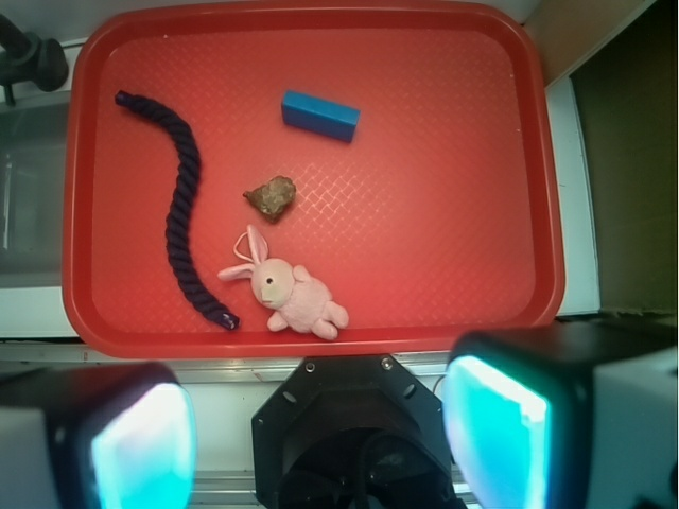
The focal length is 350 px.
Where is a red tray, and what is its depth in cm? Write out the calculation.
Position in the image: (467, 159)
Opposite edges: (66, 184), (554, 170)
Size in the image = sqrt((554 - 66)^2 + (184 - 170)^2) = 488 px
Physical size: about 40.9 cm
Depth = focal length * physical size / size in the image = 350 * 40.9 / 488 = 29.3 cm
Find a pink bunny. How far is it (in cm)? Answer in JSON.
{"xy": [289, 298], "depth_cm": 26.1}
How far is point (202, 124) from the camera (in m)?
0.294
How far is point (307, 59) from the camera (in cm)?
30.1
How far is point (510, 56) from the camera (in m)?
0.306
